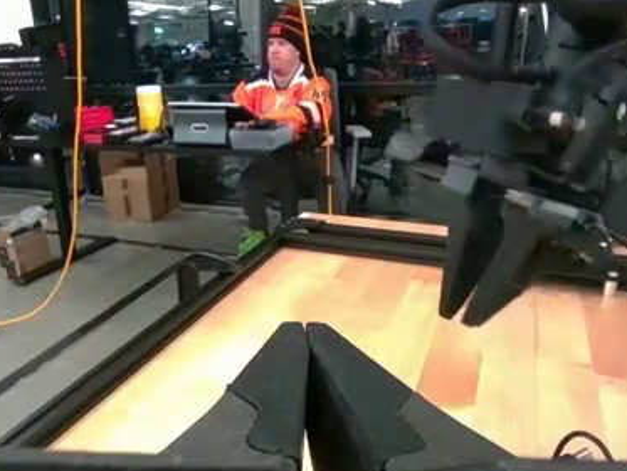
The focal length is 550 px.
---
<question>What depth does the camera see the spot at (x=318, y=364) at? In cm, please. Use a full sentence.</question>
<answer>From the lens, the spot at (x=318, y=364) is about 8 centimeters away.</answer>
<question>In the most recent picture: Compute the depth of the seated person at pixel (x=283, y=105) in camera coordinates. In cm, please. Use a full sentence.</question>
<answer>The distance from the camera to the seated person at pixel (x=283, y=105) comes out to 271 centimeters.</answer>
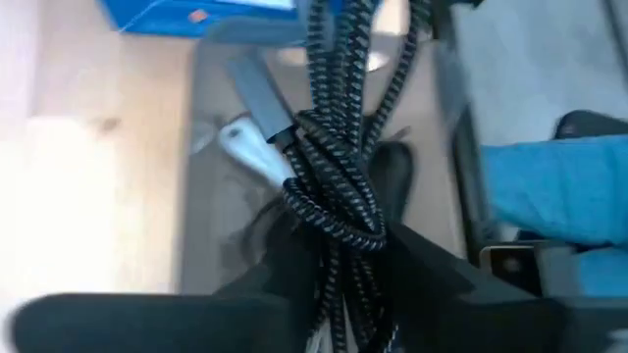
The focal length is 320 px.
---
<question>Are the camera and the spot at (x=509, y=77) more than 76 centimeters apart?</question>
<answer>yep</answer>
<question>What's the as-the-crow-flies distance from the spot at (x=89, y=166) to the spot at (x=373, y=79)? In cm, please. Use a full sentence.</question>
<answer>distance from the spot at (x=89, y=166) to the spot at (x=373, y=79) is roughly 20 centimeters</answer>
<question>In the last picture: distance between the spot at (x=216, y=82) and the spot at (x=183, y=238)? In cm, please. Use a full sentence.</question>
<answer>The estimated distance from the spot at (x=183, y=238) to the spot at (x=216, y=82) is 11 centimeters.</answer>
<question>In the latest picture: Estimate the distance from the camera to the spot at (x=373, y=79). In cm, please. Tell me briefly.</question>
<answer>The depth of the spot at (x=373, y=79) is 24 centimeters.</answer>
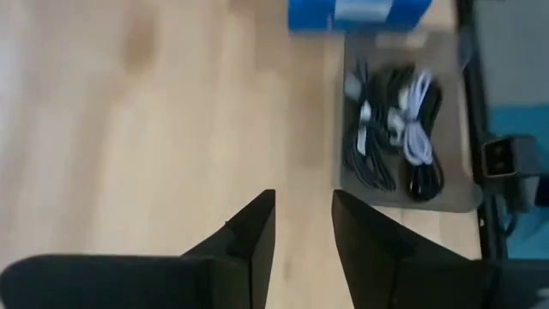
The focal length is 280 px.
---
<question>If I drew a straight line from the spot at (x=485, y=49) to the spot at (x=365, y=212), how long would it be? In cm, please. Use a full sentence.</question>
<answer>Measured in 3D, the distance from the spot at (x=485, y=49) to the spot at (x=365, y=212) is 42 centimeters.</answer>
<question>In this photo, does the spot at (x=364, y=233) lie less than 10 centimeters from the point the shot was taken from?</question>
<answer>yep</answer>
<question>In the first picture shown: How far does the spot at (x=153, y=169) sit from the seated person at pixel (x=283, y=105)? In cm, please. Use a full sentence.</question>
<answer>The 3D distance between the seated person at pixel (x=283, y=105) and the spot at (x=153, y=169) comes to 115 centimeters.</answer>
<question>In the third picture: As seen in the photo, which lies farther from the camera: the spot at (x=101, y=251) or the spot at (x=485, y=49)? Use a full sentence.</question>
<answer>Of the two, the spot at (x=101, y=251) and the spot at (x=485, y=49), the farther is the spot at (x=485, y=49).</answer>
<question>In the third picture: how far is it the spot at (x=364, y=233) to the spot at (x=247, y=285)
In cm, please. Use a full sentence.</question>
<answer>The Euclidean distance from the spot at (x=364, y=233) to the spot at (x=247, y=285) measures 3 centimeters.</answer>
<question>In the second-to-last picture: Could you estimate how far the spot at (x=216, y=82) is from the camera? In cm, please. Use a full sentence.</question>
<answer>The spot at (x=216, y=82) lies at roughly 22 centimeters from the camera.</answer>
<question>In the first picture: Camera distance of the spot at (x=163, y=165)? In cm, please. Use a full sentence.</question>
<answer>The distance from the camera to the spot at (x=163, y=165) is 350 centimeters.</answer>
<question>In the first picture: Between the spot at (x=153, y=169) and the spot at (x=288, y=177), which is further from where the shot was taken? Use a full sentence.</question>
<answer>Of the spot at (x=288, y=177) and the spot at (x=153, y=169), the more distant from the viewpoint is the spot at (x=153, y=169).</answer>
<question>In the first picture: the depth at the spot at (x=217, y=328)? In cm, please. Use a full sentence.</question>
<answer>The distance from the camera to the spot at (x=217, y=328) is 57 centimeters.</answer>
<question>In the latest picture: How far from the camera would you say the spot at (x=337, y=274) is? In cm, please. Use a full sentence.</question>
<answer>The range from the camera to the spot at (x=337, y=274) is 33 centimeters.</answer>
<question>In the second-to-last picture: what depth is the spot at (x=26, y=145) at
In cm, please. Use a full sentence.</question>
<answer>The spot at (x=26, y=145) has a depth from the camera of 18 centimeters.</answer>
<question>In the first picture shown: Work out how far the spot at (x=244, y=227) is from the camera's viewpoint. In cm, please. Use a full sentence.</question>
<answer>The distance between the lens and the spot at (x=244, y=227) is 338 centimeters.</answer>
